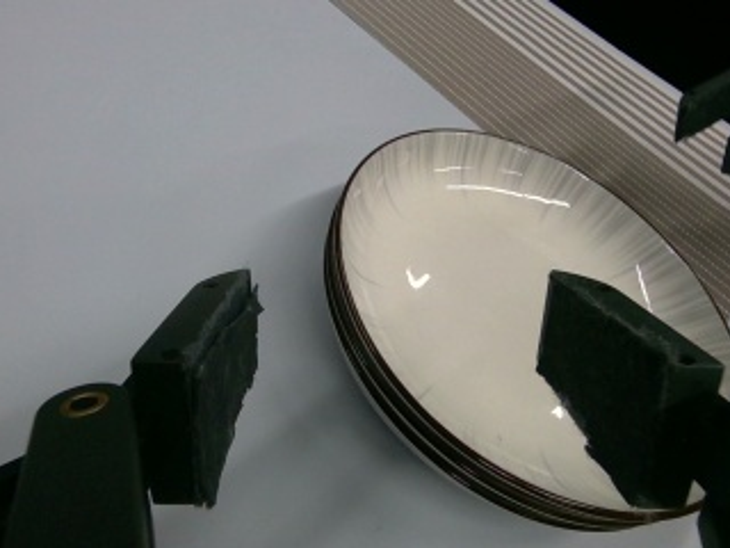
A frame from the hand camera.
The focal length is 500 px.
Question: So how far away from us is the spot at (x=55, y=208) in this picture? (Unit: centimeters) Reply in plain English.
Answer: 20.7 cm.

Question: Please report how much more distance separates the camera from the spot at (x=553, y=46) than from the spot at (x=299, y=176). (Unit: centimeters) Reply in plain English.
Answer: Around 21.8 cm deeper.

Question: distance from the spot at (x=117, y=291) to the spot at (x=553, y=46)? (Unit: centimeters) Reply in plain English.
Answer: 46.6 cm or so.

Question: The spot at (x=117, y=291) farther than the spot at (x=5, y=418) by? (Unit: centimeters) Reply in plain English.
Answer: The spot at (x=117, y=291) is 3.8 cm farther back.

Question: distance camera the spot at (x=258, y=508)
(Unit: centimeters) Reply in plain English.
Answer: Around 16.8 cm.

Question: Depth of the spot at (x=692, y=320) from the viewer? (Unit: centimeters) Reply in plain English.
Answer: Looks like 23.2 cm.

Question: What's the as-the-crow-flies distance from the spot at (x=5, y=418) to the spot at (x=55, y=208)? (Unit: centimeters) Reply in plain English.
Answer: Approximately 9.1 cm.

